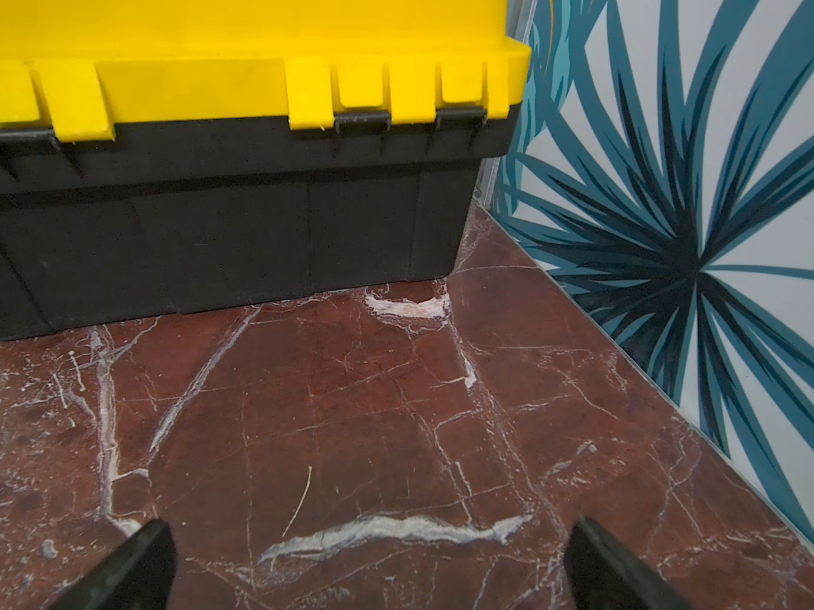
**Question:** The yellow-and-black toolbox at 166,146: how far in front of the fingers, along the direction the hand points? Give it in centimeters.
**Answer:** 14.7 cm.

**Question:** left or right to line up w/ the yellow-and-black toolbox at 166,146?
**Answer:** Left.

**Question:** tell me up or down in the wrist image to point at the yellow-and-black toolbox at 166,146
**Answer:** Up.

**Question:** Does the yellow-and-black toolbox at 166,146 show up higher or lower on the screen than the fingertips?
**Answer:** Higher.

